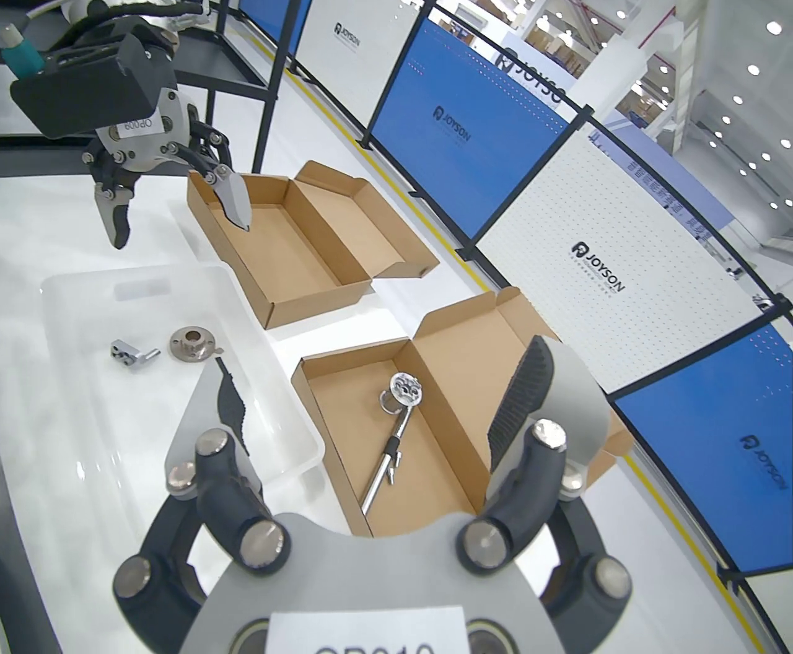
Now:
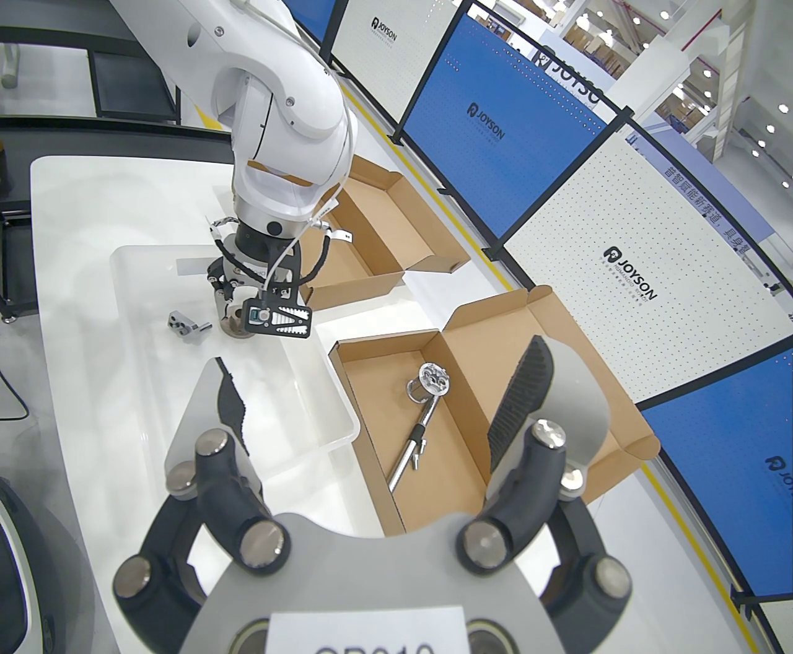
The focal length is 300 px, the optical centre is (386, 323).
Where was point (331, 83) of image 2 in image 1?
moved
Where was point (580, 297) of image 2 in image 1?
[553, 292]
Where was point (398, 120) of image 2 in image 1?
[365, 125]
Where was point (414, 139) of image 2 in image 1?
[383, 143]
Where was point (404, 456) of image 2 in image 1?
[378, 471]
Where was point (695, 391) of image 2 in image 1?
[667, 376]
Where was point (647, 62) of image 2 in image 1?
[606, 60]
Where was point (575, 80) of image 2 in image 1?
[537, 81]
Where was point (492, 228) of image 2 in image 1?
[464, 228]
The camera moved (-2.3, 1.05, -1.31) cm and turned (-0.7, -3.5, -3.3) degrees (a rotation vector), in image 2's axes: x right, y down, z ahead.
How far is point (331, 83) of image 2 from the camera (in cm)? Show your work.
Match in image 1: it moved, so can't triangulate
Depth ≈ 23.9 cm
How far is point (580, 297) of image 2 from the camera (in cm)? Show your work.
Match in image 1: (553, 292)
Lens distortion: small
Corrected for the turn = (553, 292) rotated by (0.7, 3.5, 3.3) degrees = (580, 298)
Shift in y = 298 − 297 = 1 px, too small to triangulate
Depth ≈ 188.5 cm
